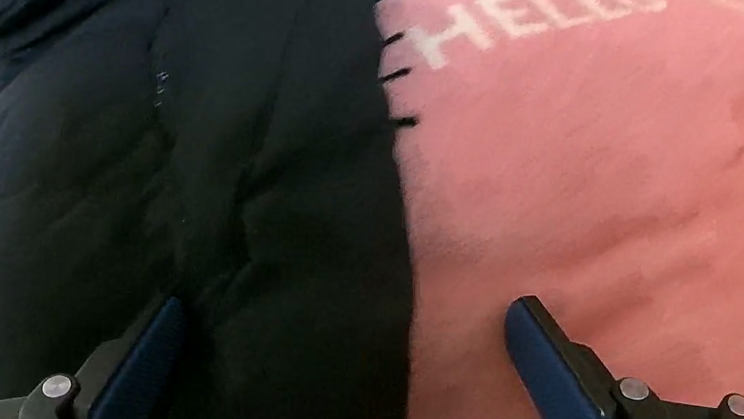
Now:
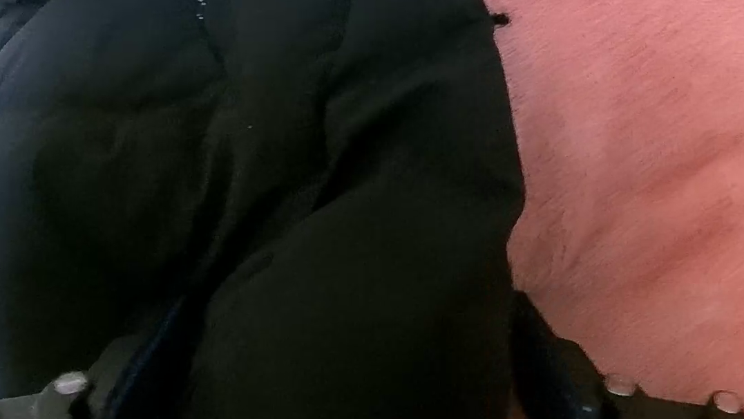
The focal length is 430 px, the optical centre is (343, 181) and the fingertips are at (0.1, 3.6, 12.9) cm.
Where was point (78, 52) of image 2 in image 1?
[52, 132]
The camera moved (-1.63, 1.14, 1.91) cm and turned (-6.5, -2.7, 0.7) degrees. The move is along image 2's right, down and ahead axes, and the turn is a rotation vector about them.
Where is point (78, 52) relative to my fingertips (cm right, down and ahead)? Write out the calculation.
Same point in image 1: (52, 132)
Lens distortion: too large to triangulate
Depth ≈ 14.0 cm
Right of the camera ≈ -10.4 cm
Down from the camera ≈ -5.1 cm
Offset = (right, down, depth) − fingertips = (-10.4, -5.1, 14.0) − (0.1, 3.6, 12.9) = (-10.5, -8.7, 1.1) cm
Between the fingers? no
